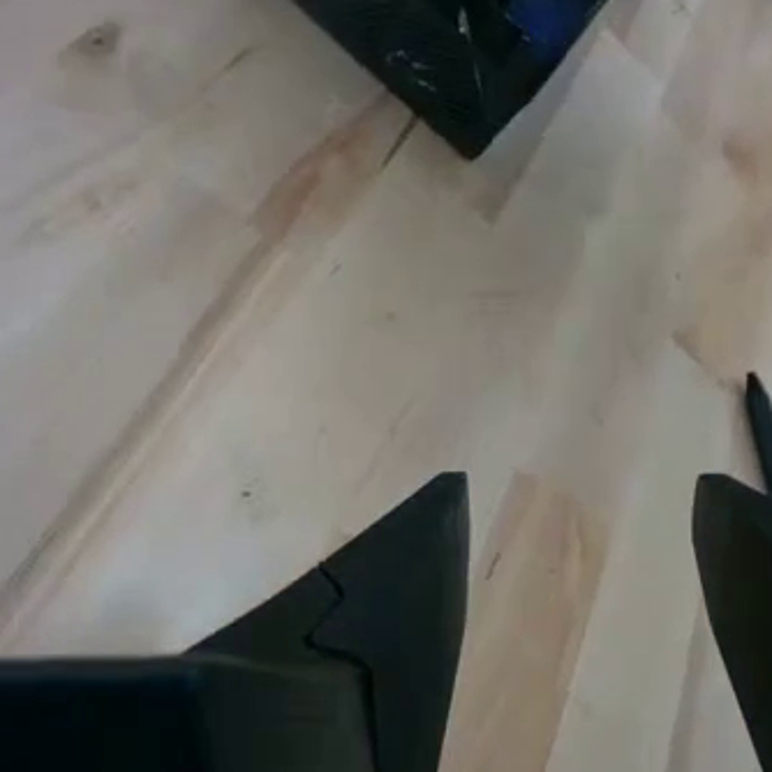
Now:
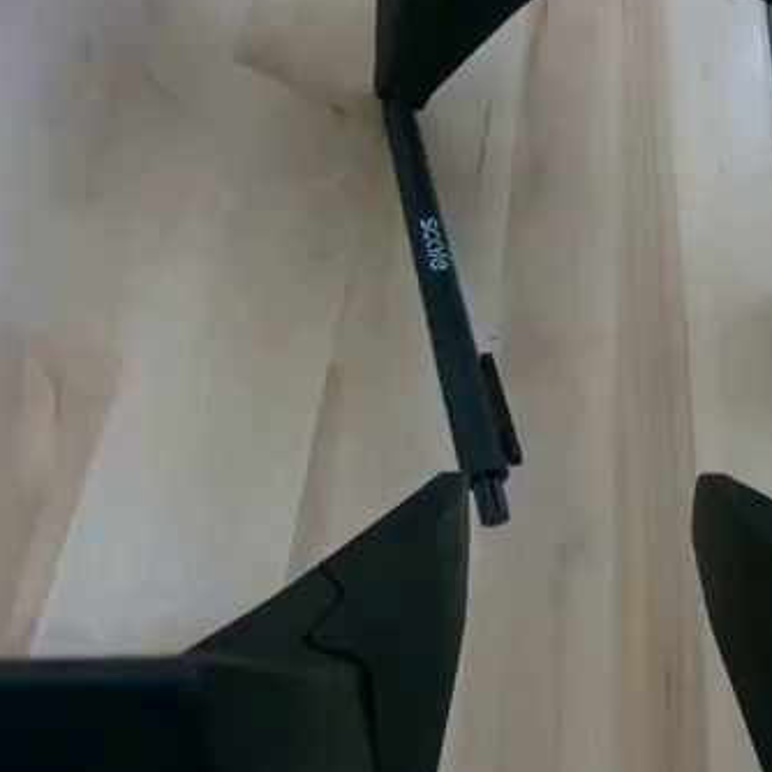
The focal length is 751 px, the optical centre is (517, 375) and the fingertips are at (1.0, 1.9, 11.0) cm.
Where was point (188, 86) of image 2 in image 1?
[649, 354]
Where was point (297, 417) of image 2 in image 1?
[686, 611]
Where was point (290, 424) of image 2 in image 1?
[683, 614]
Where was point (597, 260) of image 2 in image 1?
out of view
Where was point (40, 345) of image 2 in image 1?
[577, 511]
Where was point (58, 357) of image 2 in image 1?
[584, 520]
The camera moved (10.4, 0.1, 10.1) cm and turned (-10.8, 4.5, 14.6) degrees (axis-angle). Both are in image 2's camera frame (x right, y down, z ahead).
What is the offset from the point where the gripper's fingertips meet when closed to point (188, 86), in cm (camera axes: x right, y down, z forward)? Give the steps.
Same point in image 1: (649, 354)
Lens distortion: small
Corrected for the turn = (649, 354) rotated by (10.8, -4.5, -14.6) degrees = (564, 186)
Parallax in x = 564 − 188 = 376 px
Pixels from centre = 564 − 517 = 47 px
Depth = (focal length × move right − pixels from centre × move ahead) ÷ parallax = (751 × 10.4 − 47 × 10.1) ÷ 376 = (7810.4 − 474.7) ÷ 376 = 7335.7 ÷ 376 = 19.5 cm
Right of the camera = (x − centre x) × depth ÷ focal length = (188 − 517) × 19.5 ÷ 751 = -8.5 cm
Down from the camera = (y − centre y) × depth ÷ focal length = (86 − 375) × 19.5 ÷ 751 = -7.5 cm
Offset = (right, down, depth) − fingertips = (-8.5, -7.5, 19.5) − (1.0, 1.9, 11.0) = (-9.5, -9.4, 8.5) cm
Is that point where the fingertips would close? no
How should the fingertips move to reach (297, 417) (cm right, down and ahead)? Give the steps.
Same point in image 1: (686, 611)
Lens distortion: small
Corrected for the turn = (686, 611) rotated by (10.8, -4.5, -14.6) degrees = (654, 422)
Parallax in x = 654 − 297 = 357 px
Pixels from centre = 654 − 517 = 137 px
Depth = (focal length × move right − pixels from centre × move ahead) ÷ parallax = (751 × 10.4 − 137 × 10.1) ÷ 357 = (7810.4 − 1383.7) ÷ 357 = 6426.7 ÷ 357 = 18.0 cm
Right of the camera = (x − centre x) × depth ÷ focal length = (297 − 517) × 18.0 ÷ 751 = -5.3 cm
Down from the camera = (y − centre y) × depth ÷ focal length = (417 − 375) × 18.0 ÷ 751 = 1.0 cm
Offset = (right, down, depth) − fingertips = (-5.3, 1.0, 18.0) − (1.0, 1.9, 11.0) = (-6.3, -0.9, 7.0) cm
Is that point where the fingertips would close? no
